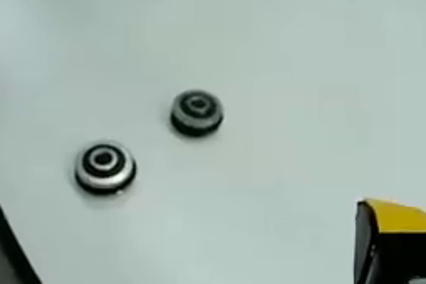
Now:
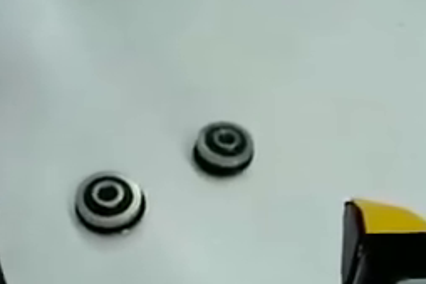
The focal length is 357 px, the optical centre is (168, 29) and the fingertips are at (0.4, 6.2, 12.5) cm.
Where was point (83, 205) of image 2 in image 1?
[81, 170]
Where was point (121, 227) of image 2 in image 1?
[116, 188]
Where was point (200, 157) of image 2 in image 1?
[176, 121]
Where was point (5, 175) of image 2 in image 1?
[3, 151]
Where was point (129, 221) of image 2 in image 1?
[123, 182]
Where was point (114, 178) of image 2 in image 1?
[108, 146]
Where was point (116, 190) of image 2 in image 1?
[110, 156]
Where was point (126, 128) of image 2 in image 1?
[107, 103]
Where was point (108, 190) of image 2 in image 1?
[103, 156]
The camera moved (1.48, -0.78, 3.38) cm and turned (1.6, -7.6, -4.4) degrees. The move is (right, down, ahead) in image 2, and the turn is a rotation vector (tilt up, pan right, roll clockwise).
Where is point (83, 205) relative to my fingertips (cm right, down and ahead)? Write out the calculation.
In image 1: (81, 170)
Lens distortion: significant, but it mostly cancels in the depth
Without the rotation = (81, 170) rotated by (-1.6, 7.6, 4.4) degrees = (118, 173)
Disparity in x = 118 - 83 = 35 px
Pixels from centre = 118 - 168 = -50 px
Depth = (focal length · move right - pixels from centre · move ahead) / disparity = (357 · 1.48 - (-50) · 3.38) / 35 = (528.36 - (-169)) / 35 = 697.36 / 35 = 19.9 cm
Right of the camera ≈ -5.4 cm
Down from the camera ≈ 11.0 cm
Offset = (right, down, depth) - fingertips = (-5.4, 11.0, 19.9) - (0.4, 6.2, 12.5) = (-5.8, 4.8, 7.4) cm
Would the fingertips close on that exact spot? no
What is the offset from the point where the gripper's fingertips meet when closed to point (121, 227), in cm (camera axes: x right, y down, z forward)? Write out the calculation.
In image 1: (116, 188)
Lens distortion: too large to triangulate
Depth ≈ 18.5 cm
Right of the camera ≈ -2.8 cm
Down from the camera ≈ 11.6 cm
Offset = (right, down, depth) - fingertips = (-2.8, 11.6, 18.5) - (0.4, 6.2, 12.5) = (-3.2, 5.4, 6.0) cm
Would the fingertips close on that exact spot? no
